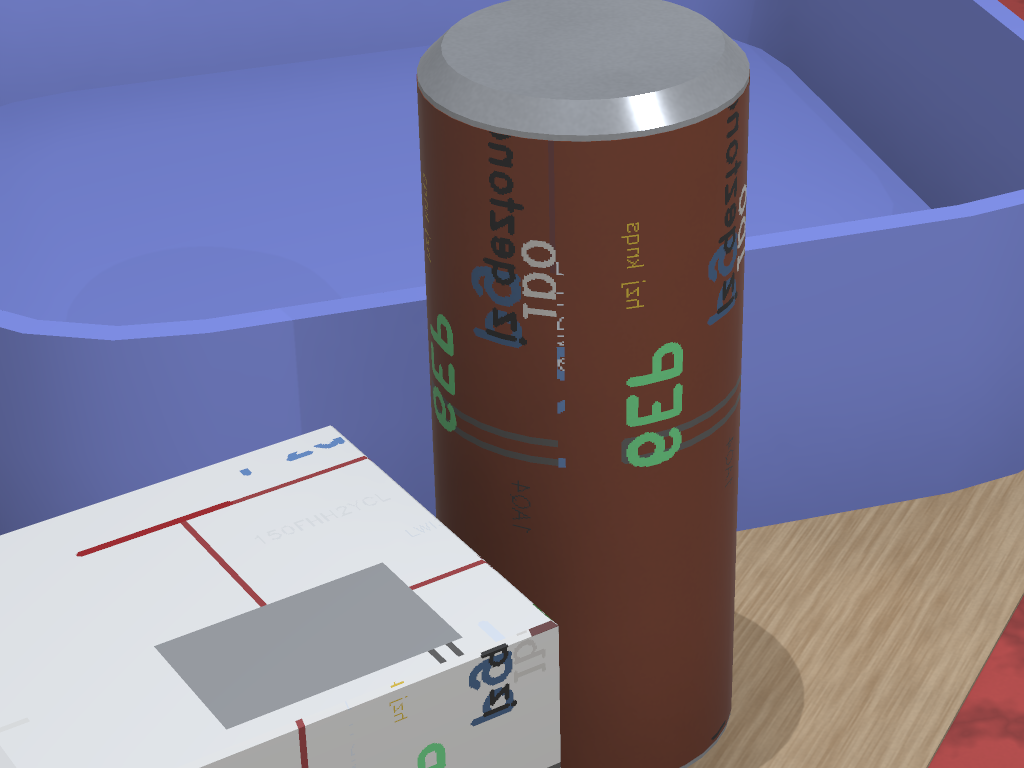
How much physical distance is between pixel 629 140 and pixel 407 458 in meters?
0.126

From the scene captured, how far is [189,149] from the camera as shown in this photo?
67.0 centimetres

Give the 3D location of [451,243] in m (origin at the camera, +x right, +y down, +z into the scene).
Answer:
(-0.010, -0.022, 0.387)

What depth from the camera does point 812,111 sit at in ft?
2.242

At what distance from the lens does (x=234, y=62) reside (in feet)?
2.352

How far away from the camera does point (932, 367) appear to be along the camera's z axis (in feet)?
1.641

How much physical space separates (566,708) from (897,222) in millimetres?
127

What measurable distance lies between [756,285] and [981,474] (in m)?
0.076

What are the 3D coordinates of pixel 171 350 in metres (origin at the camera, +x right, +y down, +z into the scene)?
(-0.063, -0.006, 0.451)

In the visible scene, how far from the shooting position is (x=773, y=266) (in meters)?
0.477

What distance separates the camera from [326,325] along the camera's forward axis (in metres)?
0.456

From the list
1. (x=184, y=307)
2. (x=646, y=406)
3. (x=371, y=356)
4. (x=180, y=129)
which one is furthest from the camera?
(x=180, y=129)

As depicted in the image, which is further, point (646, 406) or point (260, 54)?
point (260, 54)

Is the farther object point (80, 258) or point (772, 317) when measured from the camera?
point (80, 258)

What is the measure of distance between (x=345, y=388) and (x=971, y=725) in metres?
0.133

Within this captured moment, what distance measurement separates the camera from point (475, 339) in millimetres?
391

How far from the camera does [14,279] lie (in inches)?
23.83

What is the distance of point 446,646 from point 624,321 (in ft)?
0.209

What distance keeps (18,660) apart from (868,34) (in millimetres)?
369

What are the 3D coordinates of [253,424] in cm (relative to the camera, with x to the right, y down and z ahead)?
(-4.9, 0.8, 46.2)

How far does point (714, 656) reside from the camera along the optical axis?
428 millimetres

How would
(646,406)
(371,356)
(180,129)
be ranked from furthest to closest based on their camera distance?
(180,129), (371,356), (646,406)
